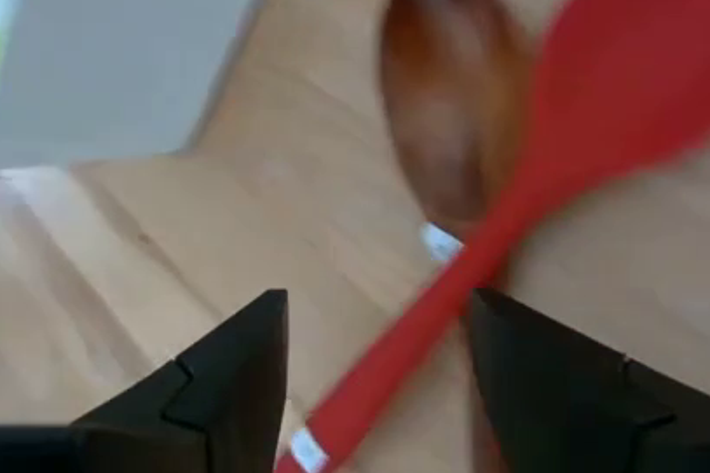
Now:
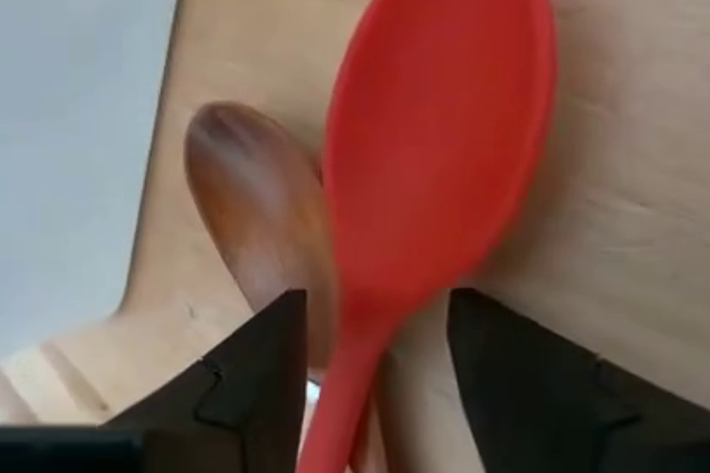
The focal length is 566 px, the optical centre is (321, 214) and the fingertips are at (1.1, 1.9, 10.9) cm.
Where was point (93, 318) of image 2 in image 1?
[150, 152]
